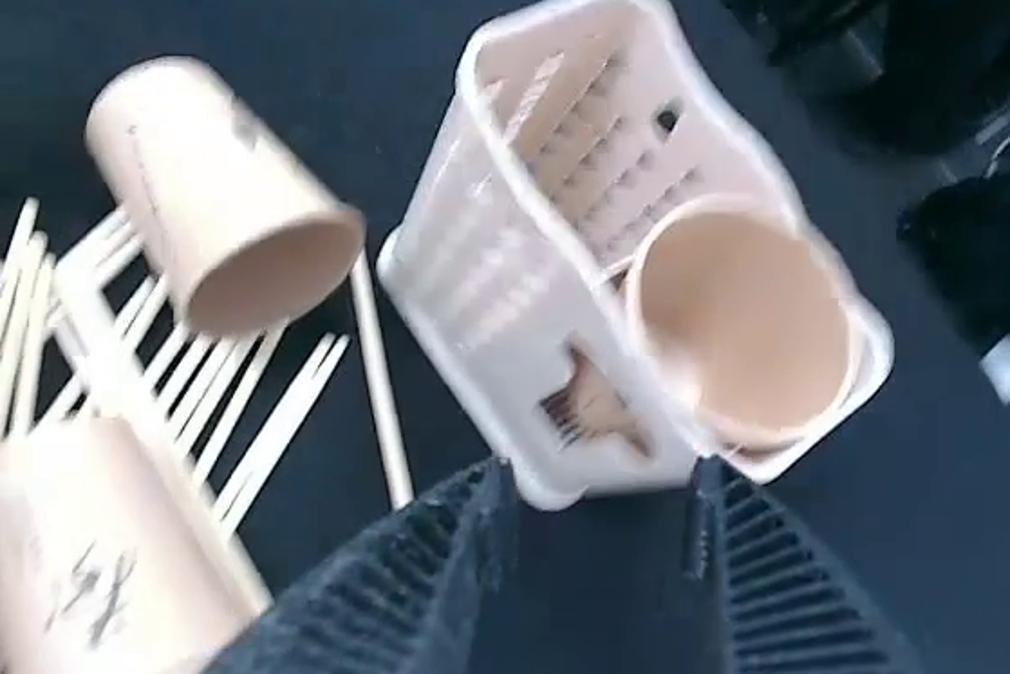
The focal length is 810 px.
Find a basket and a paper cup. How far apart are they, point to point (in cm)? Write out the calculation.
Basket: at (584, 125), depth ≈ 32.1 cm
Paper cup: at (250, 239), depth ≈ 27.0 cm
Gap across the image ≈ 12.1 cm
Depth gap = 32.1 - 27.0 = 5.1 cm
Distance = sqrt(gap across the image^2 + depth gap^2) = sqrt(12.1^2 + 5.1^2) = 13.1 cm
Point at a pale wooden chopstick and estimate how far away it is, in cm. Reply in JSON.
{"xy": [308, 396], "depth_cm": 33.4}
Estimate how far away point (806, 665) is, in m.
0.088
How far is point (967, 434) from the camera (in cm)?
46.5
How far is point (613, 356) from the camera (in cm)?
24.5
